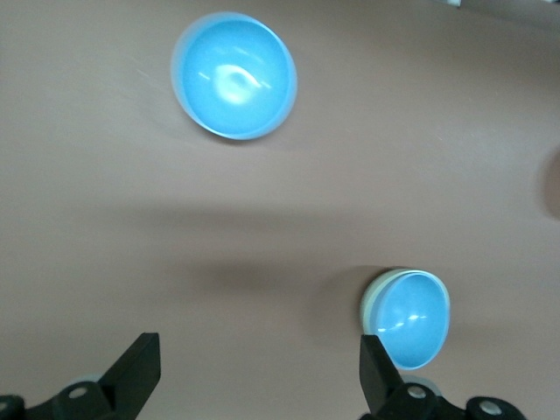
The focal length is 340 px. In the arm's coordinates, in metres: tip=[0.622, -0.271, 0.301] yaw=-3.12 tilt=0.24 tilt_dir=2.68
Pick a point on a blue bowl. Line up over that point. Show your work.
Blue bowl: at (234, 79)
Spot straight below the gripper: (226, 215)
Gap right in the picture: about 0.019 m
Gap up in the picture: about 0.177 m
Picture right, in the arm's axes = (cos(yaw), sin(yaw)) = (cos(-3.12), sin(-3.12)) = (-1.000, -0.022)
Picture up, in the arm's axes = (-sin(yaw), cos(yaw)) = (0.022, -1.000)
Move = gap right * picture right + gap up * picture up = 0.019 * (-1.000, -0.022) + 0.177 * (0.022, -1.000) = (-0.015, -0.177) m
New position = tip + move = (0.622, -0.271) + (-0.015, -0.177) = (0.607, -0.448) m
Length of the move = sqrt((-0.015)^2 + (-0.177)^2) = 0.178 m
Already lined up (within 0.02 m)? 0.178 >= 0.02, so no
